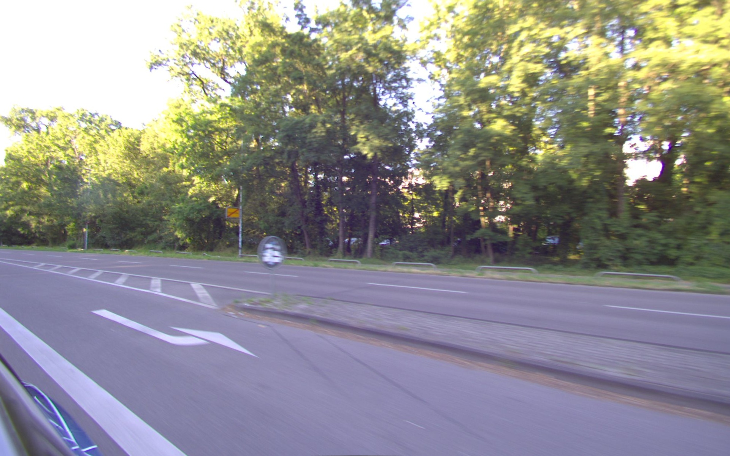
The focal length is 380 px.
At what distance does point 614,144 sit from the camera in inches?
478

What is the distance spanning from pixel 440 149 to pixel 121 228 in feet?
109

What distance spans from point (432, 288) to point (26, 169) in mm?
61186

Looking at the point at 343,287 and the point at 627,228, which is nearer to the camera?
the point at 343,287

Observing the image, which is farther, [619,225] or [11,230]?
[11,230]

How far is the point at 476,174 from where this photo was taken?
14.1 metres

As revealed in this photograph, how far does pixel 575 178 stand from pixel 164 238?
33.4 meters

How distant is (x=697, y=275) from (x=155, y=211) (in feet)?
146

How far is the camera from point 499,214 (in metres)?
16.6

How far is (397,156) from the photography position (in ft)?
69.5

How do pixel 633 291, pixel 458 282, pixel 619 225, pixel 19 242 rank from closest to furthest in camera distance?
pixel 633 291 → pixel 458 282 → pixel 619 225 → pixel 19 242

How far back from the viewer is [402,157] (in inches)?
899

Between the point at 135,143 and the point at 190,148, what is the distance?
25.6m

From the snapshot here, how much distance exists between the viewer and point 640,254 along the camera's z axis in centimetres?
1371

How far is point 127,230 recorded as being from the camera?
37816 mm

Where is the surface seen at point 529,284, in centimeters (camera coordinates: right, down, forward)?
(473, 157, 1057)

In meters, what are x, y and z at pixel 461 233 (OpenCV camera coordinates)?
(8.10, 0.50, 30.05)

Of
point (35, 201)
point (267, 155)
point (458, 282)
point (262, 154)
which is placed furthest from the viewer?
point (35, 201)

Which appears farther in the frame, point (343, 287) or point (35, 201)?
point (35, 201)

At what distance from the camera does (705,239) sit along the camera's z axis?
41.4 feet

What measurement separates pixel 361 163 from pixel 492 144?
8.14 m

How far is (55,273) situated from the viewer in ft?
53.7

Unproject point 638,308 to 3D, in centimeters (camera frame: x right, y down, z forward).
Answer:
(519, 148, 704)
